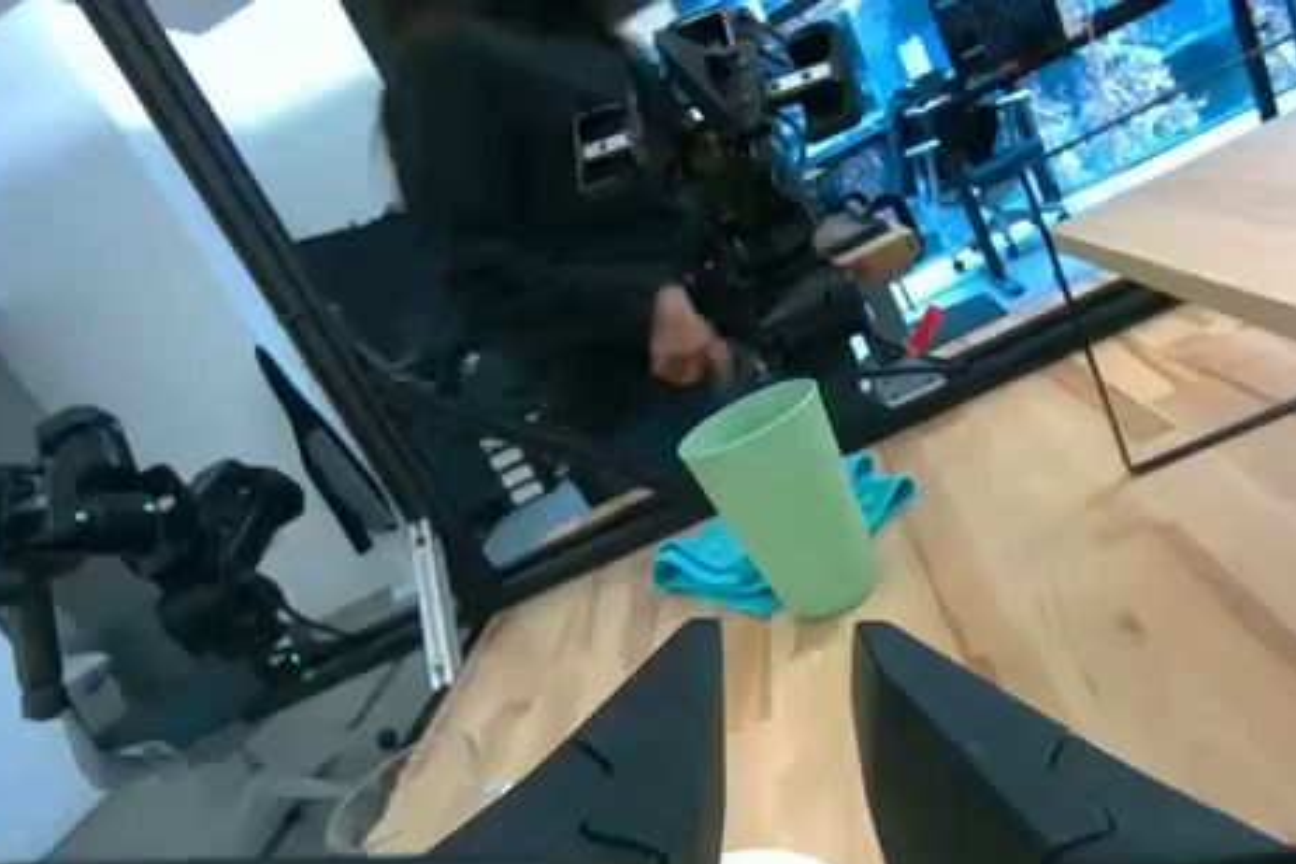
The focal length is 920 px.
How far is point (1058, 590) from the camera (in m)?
0.446
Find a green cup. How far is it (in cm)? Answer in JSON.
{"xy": [761, 453], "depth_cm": 47.9}
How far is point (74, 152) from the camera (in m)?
3.502
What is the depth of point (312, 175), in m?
3.626
